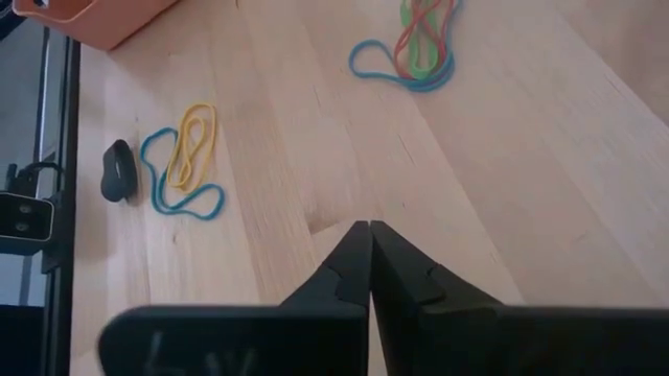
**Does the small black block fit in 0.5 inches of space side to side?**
no

